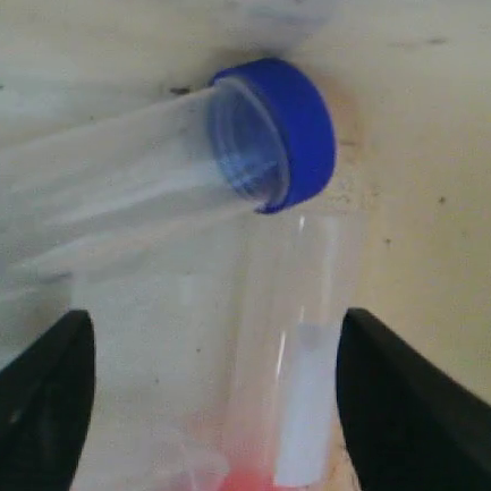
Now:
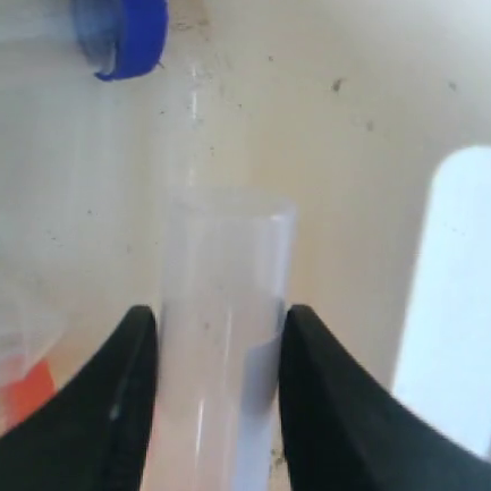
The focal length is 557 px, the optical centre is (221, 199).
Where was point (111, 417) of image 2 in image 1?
on the gripper
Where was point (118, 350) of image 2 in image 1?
on the gripper
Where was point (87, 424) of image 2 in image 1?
on the gripper
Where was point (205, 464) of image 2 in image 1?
out of view
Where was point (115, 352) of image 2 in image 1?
on the gripper
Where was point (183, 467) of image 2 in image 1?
out of view
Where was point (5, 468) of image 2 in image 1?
on the gripper
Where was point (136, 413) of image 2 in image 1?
on the gripper
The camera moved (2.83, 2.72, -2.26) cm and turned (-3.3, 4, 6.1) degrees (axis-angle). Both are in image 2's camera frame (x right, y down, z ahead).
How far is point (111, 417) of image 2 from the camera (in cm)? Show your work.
Same point in image 1: it moves with the camera, so can't triangulate
Depth ≈ 7.6 cm
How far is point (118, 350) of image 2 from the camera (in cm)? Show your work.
Same point in image 1: it moves with the camera, so can't triangulate
Depth ≈ 9.5 cm
